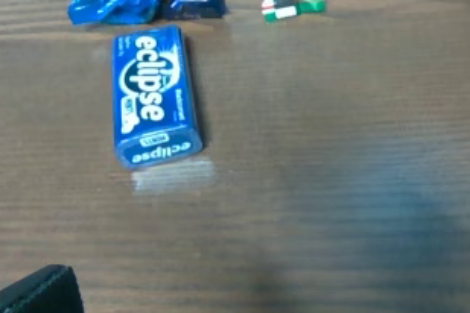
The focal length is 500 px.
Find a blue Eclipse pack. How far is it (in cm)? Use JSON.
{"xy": [154, 117], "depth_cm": 23.6}
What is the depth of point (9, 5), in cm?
33.2
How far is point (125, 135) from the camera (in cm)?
23.3
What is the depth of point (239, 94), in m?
0.27
